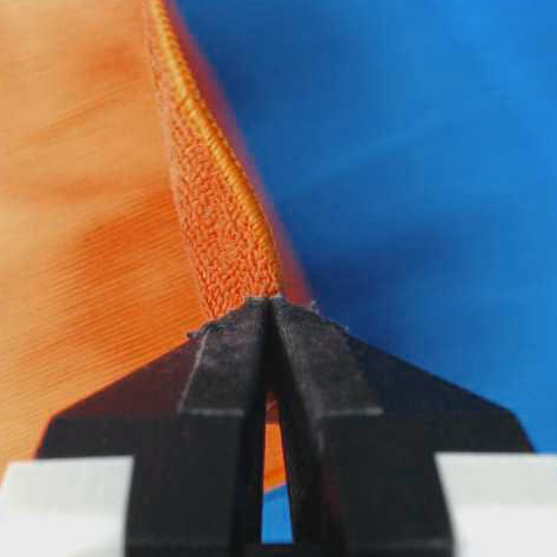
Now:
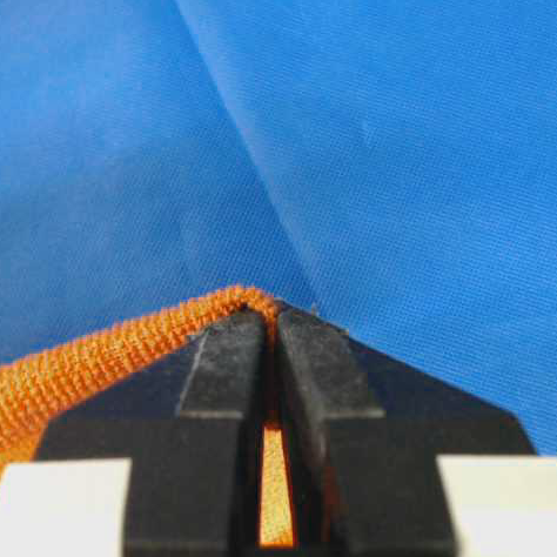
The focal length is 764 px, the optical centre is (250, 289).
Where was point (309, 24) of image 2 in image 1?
out of view
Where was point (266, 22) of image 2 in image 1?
out of view
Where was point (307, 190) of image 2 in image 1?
out of view
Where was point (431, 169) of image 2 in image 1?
out of view
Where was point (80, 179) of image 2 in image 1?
out of view
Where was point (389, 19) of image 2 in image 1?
out of view
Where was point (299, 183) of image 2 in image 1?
out of view
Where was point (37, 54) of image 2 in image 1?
out of view
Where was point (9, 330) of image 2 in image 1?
[209, 14]
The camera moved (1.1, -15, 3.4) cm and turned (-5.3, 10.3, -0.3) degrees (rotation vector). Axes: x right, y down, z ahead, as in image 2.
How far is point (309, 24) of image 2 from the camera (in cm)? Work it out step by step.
Same point in image 1: out of view, so can't triangulate
Depth by eye ≈ 27.5 cm
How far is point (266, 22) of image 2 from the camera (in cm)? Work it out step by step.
Same point in image 1: out of view, so can't triangulate
Depth by eye ≈ 27.5 cm
